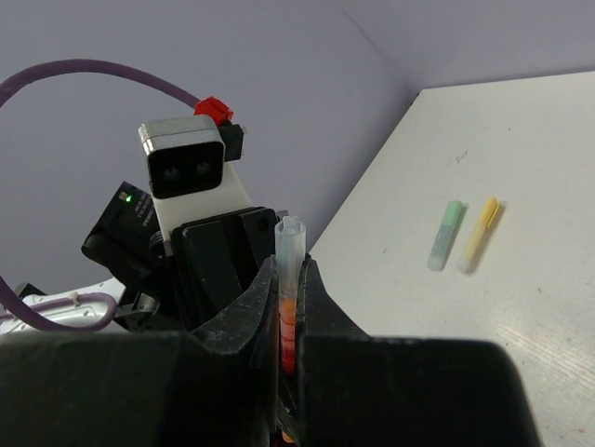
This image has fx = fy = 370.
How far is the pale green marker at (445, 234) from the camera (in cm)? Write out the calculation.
Real size ≈ 11.8 cm
Endpoints: (434, 270), (456, 201)
Size in pixels = √((456 − 434)² + (270 − 201)²) = 72 px
Distance = focal length × real size / size in pixels = 370 × 11.8 / 72 = 60.6 cm
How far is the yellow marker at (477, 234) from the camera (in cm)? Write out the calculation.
Real size ≈ 11.5 cm
Endpoints: (460, 270), (495, 199)
Size in pixels = √((495 − 460)² + (270 − 199)²) = 79 px
Distance = focal length × real size / size in pixels = 370 × 11.5 / 79 = 53.9 cm
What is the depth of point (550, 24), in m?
0.526
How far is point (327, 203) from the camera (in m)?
0.911
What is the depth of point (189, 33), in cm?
70.4
